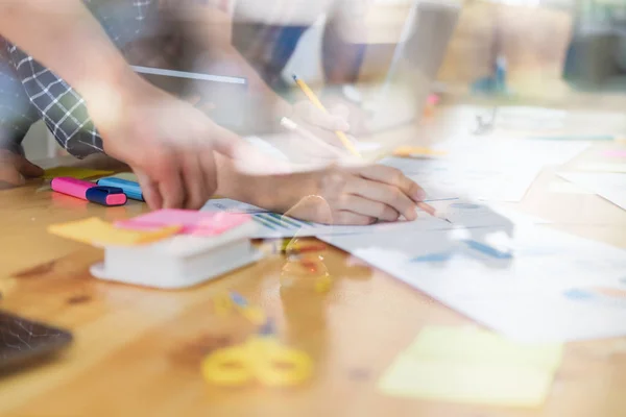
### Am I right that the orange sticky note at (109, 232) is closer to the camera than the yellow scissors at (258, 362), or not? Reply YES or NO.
NO

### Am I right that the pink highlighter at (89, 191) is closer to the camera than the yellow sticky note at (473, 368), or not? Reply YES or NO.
NO

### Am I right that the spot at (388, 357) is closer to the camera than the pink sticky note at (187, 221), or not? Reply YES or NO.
YES

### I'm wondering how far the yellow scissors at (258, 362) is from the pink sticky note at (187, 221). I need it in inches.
about 5.9 in

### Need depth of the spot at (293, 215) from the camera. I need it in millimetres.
about 779 mm

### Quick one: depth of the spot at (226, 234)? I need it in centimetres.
about 64.0 cm

